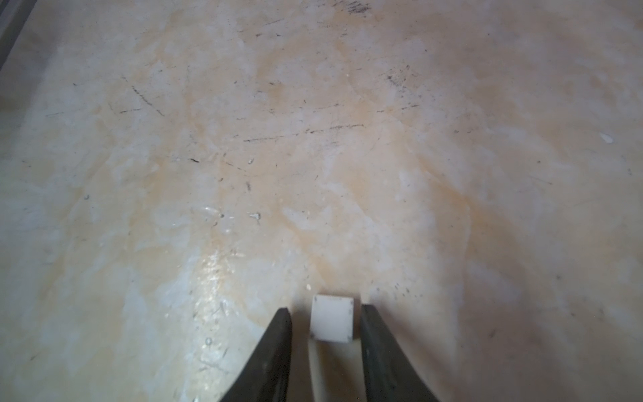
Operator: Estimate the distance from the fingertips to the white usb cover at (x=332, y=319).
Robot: 0.4 cm
